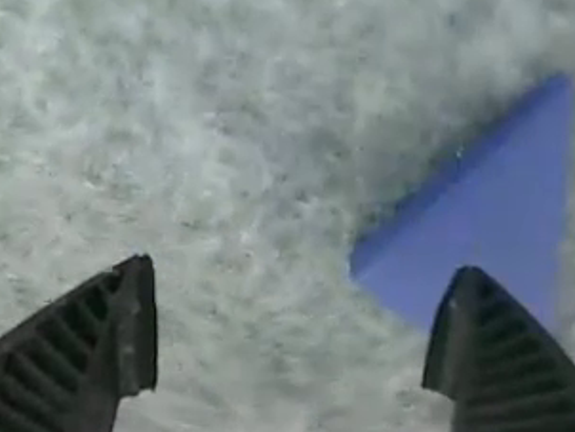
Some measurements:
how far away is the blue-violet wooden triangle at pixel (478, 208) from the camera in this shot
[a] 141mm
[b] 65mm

a

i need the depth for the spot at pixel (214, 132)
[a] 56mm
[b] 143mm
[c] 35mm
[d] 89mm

b

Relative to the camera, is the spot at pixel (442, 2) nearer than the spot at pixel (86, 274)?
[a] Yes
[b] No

a

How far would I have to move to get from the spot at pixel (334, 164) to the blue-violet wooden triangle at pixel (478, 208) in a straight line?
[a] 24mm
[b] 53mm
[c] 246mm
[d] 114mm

a

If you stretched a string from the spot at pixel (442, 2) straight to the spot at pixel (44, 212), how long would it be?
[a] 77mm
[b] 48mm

a

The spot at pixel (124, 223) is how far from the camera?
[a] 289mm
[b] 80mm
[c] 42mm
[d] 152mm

d

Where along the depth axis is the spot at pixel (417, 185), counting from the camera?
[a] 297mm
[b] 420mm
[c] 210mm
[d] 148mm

d

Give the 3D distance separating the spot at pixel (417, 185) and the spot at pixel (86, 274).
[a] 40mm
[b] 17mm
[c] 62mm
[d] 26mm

c

